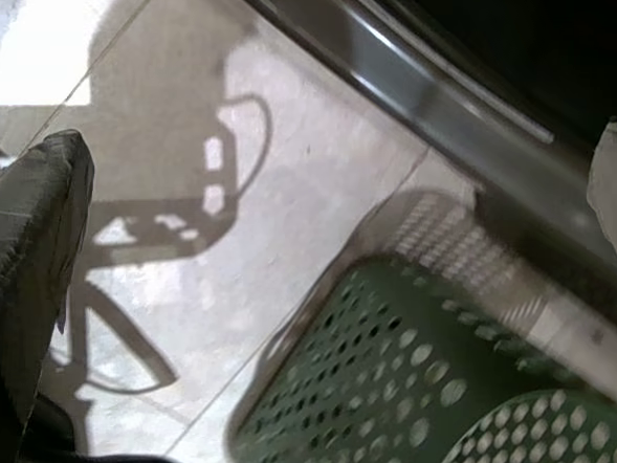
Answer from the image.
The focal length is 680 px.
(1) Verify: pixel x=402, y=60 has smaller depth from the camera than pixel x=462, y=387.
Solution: yes
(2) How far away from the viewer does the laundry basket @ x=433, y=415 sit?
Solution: Depth: 535 millimeters.
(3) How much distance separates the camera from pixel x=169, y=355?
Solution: It's about 767 millimeters away.
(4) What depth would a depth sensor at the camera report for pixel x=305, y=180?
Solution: Roughly 740 millimeters.
